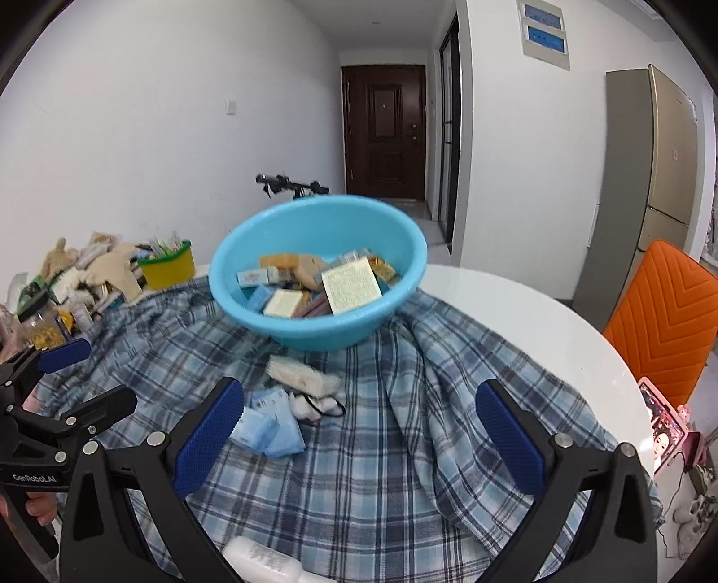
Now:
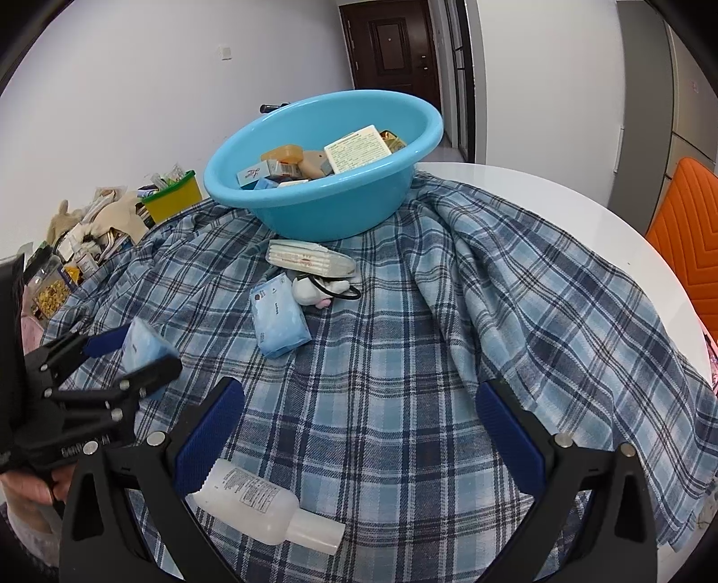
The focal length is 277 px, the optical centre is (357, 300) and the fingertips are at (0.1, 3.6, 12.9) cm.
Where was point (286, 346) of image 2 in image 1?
[286, 452]
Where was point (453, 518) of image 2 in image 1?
[413, 576]
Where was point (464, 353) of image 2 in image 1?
[424, 465]
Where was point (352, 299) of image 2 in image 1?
[338, 417]
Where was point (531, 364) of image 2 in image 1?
[476, 471]
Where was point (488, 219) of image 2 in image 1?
[456, 344]
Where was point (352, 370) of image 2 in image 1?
[339, 474]
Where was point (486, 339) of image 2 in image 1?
[441, 458]
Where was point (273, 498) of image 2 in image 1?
[287, 564]
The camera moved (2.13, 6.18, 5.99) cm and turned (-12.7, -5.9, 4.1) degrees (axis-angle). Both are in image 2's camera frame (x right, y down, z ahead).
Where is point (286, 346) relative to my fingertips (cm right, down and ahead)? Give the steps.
Same point in image 1: (286, 452)
Lens distortion: too large to triangulate
Estimated depth ≈ 21.2 cm
Right of the camera ≈ -5.6 cm
Down from the camera ≈ 3.6 cm
Offset = (right, down, depth) − fingertips = (-5.6, 3.6, 21.2) − (0.1, 3.6, 12.9) = (-5.7, 0.0, 8.3) cm
Between the fingers? no
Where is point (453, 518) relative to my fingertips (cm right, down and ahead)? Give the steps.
Same point in image 1: (413, 576)
Lens distortion: too large to triangulate
Estimated depth ≈ 12.0 cm
Right of the camera ≈ 5.8 cm
Down from the camera ≈ 13.1 cm
Offset = (right, down, depth) − fingertips = (5.8, 13.1, 12.0) − (0.1, 3.6, 12.9) = (5.7, 9.5, -0.9) cm
Between the fingers? no
